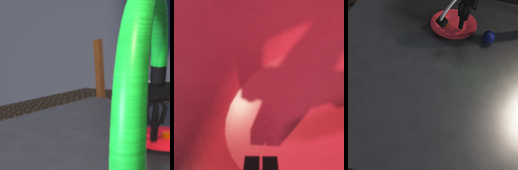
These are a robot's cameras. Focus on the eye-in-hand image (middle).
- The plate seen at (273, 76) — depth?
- 0.093 meters
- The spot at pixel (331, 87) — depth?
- 0.095 meters
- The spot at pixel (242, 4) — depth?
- 0.067 meters
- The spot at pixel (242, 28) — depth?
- 0.074 meters
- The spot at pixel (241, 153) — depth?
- 0.123 meters
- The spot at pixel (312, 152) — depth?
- 0.119 meters
